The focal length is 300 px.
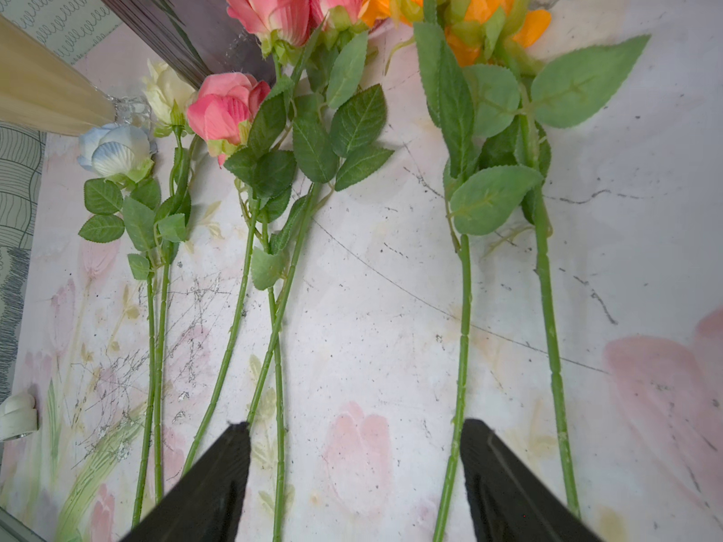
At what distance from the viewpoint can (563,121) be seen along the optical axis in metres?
0.158

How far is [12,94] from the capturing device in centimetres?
28.8

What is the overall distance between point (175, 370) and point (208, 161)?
0.214 m

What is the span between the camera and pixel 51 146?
1.766 feet

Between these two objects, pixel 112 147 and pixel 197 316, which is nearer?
pixel 197 316

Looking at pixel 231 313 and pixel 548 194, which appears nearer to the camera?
pixel 548 194

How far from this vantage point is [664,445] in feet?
0.494

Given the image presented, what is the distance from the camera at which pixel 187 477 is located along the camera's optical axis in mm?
71

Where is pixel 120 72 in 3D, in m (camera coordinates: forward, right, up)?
(0.453, -0.375, 0.287)

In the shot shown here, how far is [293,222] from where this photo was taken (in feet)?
0.770

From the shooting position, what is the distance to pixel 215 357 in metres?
0.290

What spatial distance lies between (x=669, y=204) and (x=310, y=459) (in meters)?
0.267

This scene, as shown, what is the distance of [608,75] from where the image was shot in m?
0.150

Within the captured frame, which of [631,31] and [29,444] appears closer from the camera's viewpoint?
[631,31]

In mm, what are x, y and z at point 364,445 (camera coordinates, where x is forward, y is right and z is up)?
(215, 2, -114)

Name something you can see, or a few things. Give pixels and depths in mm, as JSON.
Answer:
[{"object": "pale-blue bud", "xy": [115, 150], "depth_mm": 336}]

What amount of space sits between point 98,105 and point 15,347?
0.469 m

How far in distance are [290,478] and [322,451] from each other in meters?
0.038
